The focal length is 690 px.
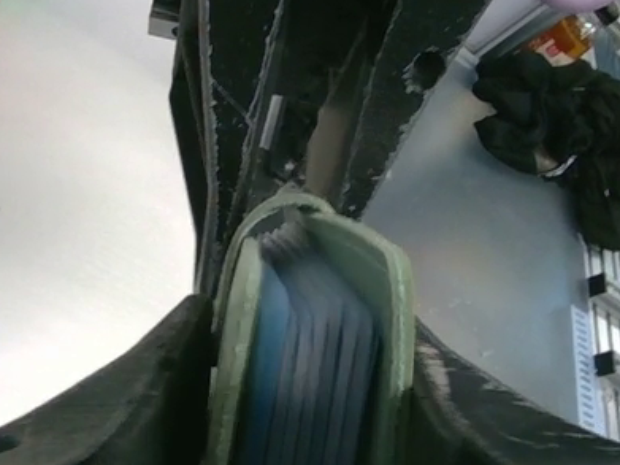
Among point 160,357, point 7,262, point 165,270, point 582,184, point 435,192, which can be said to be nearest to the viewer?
point 160,357

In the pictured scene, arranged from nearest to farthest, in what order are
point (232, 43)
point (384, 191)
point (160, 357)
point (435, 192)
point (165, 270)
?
point (160, 357) → point (232, 43) → point (165, 270) → point (384, 191) → point (435, 192)

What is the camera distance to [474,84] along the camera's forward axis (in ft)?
3.023

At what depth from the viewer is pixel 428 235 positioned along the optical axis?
745 millimetres

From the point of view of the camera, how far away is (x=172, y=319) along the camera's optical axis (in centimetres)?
12.6

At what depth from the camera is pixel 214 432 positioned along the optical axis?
101 mm

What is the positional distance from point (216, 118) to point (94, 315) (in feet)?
1.179

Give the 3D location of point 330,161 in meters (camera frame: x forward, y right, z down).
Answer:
(0.166, 0.005, -0.017)

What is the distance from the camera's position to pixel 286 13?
16.0cm

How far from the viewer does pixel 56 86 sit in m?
0.529

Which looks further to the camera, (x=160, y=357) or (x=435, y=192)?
(x=435, y=192)

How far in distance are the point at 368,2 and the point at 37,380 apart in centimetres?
36.6

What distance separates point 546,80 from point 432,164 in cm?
23.4

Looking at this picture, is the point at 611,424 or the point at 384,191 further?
the point at 611,424

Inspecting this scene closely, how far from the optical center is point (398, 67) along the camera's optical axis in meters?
0.149

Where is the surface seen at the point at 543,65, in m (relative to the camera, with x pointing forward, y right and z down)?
(0.910, 0.309, -0.221)

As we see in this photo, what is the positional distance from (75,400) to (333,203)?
0.087 meters

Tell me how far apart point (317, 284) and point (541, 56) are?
0.900 metres

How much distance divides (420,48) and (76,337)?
380mm

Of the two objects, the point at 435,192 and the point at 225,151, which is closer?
the point at 225,151

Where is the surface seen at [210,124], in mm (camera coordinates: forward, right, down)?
(154, -23, -24)

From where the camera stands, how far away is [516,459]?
0.207ft

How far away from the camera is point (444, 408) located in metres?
0.087
